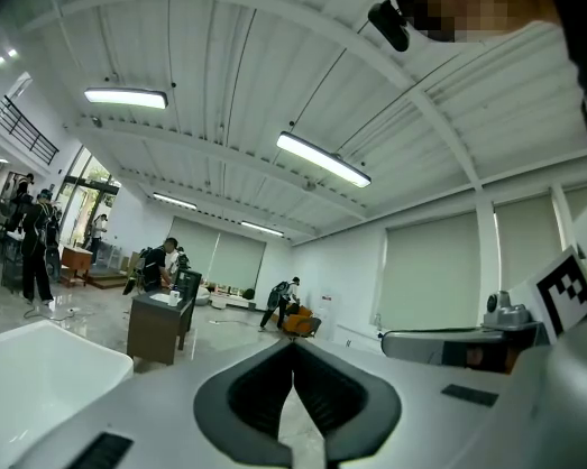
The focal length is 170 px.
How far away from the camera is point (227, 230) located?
459.4 cm

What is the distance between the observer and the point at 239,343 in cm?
246.8

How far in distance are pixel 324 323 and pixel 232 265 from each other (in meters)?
2.90

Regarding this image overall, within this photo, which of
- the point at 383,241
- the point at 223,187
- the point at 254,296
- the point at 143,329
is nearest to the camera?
the point at 143,329

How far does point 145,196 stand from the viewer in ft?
12.94

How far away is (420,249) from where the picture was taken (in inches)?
92.88

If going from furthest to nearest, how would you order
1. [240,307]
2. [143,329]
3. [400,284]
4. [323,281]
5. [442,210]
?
1. [240,307]
2. [323,281]
3. [400,284]
4. [442,210]
5. [143,329]

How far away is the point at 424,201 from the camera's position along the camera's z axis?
2166 mm

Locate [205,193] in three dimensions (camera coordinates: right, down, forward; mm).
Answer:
(-2088, -1018, 3808)

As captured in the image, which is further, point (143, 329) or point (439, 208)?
point (439, 208)

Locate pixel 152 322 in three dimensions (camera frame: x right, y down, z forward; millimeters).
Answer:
(-1236, 737, 1097)

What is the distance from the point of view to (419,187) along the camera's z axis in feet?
7.26

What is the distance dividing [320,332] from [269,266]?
231.6 cm

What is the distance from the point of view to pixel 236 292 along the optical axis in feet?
14.59

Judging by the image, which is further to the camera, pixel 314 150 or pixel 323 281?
pixel 323 281

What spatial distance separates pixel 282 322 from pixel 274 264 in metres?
1.66

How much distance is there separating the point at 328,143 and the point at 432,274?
2321 millimetres

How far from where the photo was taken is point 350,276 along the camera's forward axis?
11.018ft

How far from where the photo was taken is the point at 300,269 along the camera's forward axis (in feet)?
16.95

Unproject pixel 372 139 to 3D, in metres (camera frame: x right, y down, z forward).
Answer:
(0.888, -1.097, 1.747)

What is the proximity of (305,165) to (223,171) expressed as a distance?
153.8 cm

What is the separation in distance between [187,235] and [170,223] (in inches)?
24.46

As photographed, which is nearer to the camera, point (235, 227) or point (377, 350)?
point (377, 350)
